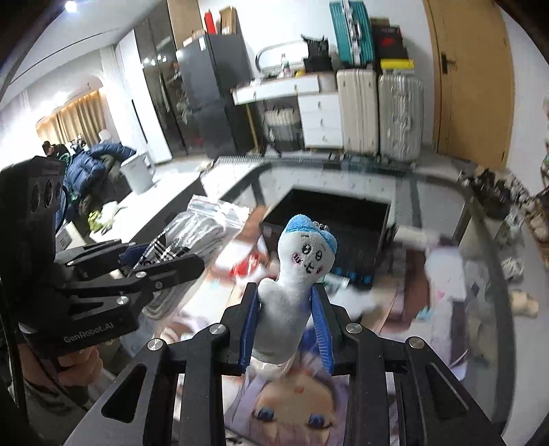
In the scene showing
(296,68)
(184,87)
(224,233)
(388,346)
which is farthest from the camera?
(184,87)

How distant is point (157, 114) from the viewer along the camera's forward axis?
2126 mm

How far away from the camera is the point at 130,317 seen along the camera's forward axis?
79 mm

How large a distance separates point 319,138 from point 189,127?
1.617 metres

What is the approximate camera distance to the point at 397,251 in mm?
317

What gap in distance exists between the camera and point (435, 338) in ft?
0.648

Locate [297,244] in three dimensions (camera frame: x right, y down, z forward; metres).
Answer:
(0.007, 0.004, 0.118)

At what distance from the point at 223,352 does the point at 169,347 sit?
24 mm

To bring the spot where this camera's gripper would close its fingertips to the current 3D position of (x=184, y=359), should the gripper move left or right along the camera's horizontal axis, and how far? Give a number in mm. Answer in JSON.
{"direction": "left", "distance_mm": 39}

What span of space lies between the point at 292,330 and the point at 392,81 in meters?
1.649

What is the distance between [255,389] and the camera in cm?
19.8

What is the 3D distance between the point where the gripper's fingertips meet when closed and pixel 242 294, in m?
0.196

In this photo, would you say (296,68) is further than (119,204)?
Yes

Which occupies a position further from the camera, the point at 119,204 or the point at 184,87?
the point at 184,87

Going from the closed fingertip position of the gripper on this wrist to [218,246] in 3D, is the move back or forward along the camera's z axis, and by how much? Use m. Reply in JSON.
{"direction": "forward", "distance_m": 0.028}

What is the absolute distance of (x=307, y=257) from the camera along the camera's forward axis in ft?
0.384

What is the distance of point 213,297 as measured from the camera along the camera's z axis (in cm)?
31.1

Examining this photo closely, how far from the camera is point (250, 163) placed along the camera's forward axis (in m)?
1.905

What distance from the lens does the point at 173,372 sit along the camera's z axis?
61 mm

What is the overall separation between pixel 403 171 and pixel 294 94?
1.399 m

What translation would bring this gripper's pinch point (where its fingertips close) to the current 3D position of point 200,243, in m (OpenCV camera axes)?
(-0.064, -0.032, 0.021)

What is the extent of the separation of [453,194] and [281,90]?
1.581 m

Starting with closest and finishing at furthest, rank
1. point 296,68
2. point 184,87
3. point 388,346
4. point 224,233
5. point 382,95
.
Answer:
point 388,346 < point 224,233 < point 382,95 < point 296,68 < point 184,87

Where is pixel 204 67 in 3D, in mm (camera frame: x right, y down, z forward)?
(-776, -1644, 1422)

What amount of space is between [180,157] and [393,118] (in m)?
2.659

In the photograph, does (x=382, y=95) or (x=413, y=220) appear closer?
(x=413, y=220)

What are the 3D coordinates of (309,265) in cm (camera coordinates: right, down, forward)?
(1.4, 1.5, 11.6)
